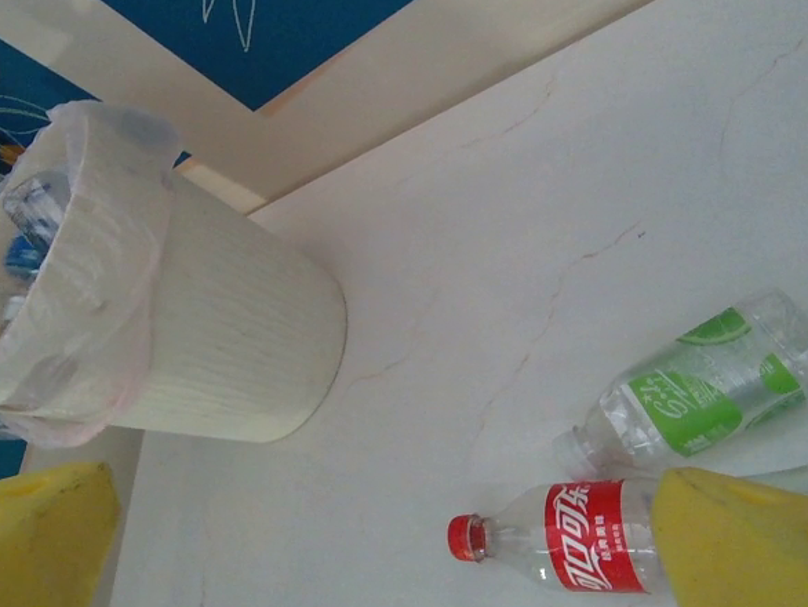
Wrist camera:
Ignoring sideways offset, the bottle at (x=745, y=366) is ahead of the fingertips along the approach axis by 17.6 centimeters.
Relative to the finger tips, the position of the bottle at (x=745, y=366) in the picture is higher.
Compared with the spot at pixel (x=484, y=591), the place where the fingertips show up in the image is higher.
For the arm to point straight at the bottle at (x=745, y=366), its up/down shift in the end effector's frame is 9.2 centimeters down.
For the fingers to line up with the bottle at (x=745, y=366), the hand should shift 19.6 centimeters right.
